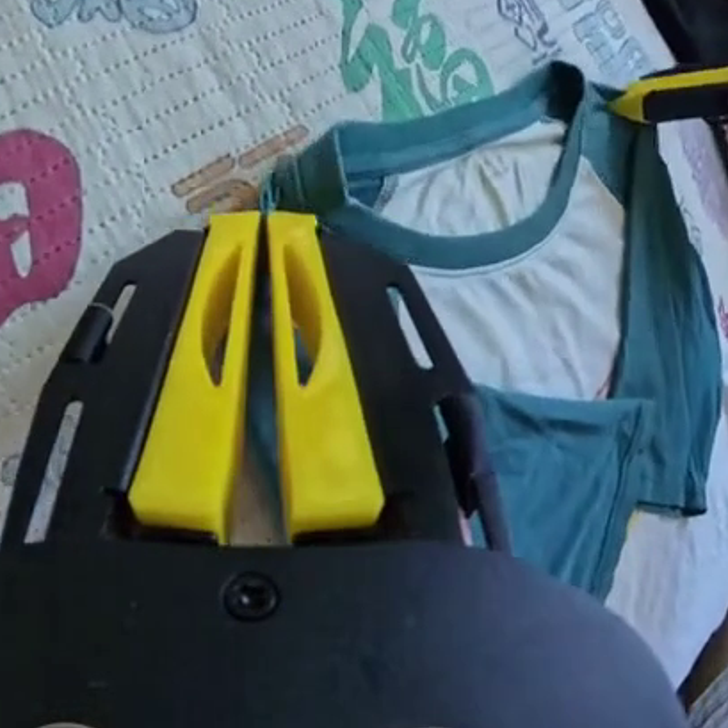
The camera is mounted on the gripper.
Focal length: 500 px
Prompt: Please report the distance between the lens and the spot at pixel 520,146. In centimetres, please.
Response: 26.0 centimetres

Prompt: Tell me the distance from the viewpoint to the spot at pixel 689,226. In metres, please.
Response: 0.397 metres

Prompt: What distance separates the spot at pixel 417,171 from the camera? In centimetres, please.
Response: 21.7 centimetres

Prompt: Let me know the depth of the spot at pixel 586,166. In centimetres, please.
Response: 29.8 centimetres

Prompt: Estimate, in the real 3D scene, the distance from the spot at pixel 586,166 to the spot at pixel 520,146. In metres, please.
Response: 0.068 metres

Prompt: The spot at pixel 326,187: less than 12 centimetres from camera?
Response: nope

